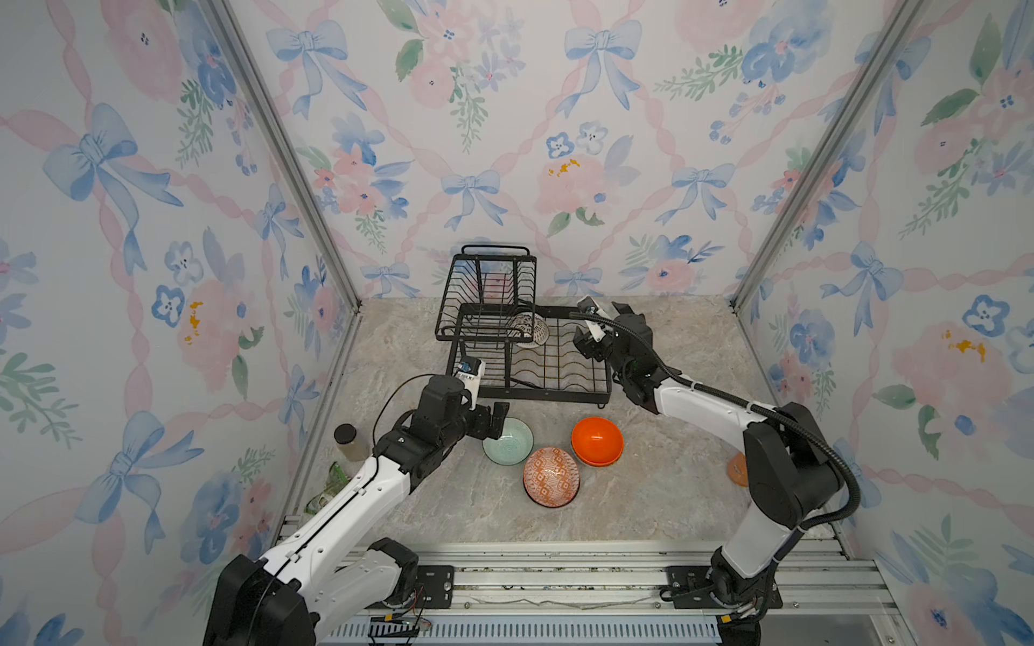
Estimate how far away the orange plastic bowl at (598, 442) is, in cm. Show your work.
Edges: (571, 442), (626, 442)
True size: about 12.5 cm
Size in pixels = 626 - 571 = 55 px
Focal length: about 400 px
Depth = focal length * true size / size in pixels = 400 * 12.5 / 55 = 90.9 cm
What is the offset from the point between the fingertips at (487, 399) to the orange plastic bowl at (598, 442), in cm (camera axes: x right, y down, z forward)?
23.9, 10.7, 7.2
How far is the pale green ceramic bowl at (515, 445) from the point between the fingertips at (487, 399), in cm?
16.6
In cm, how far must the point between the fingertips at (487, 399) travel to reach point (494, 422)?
9.6
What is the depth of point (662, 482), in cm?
89.0
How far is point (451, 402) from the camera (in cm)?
61.1
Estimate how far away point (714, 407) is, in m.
0.564
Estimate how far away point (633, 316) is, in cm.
72.3
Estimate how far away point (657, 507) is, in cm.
85.5
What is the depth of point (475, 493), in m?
0.867
